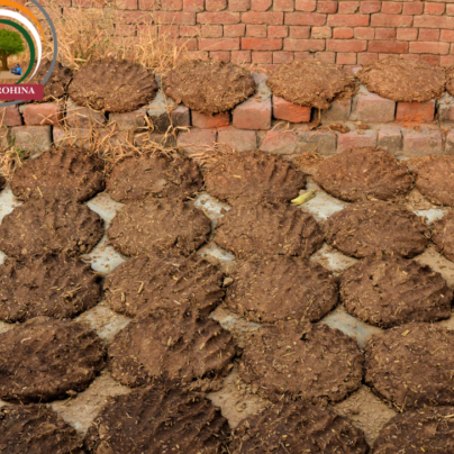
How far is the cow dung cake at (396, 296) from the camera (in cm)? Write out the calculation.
Opposite edges: (339, 292), (452, 292)
Physical span: about 39.7 cm
Apparent span = 452 - 339 = 113 px
Focal length: about 640 px
Depth = focal length * physical span / apparent span = 640 * 39.7 / 113 = 224.8 cm
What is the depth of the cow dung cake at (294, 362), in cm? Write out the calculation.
Opposite edges: (240, 359), (362, 364)
Physical span: about 38.2 cm
Apparent span = sqrt((362 - 240)^2 + (364 - 359)^2) = 122 px
Depth = focal length * physical span / apparent span = 640 * 38.2 / 122 = 200.4 cm
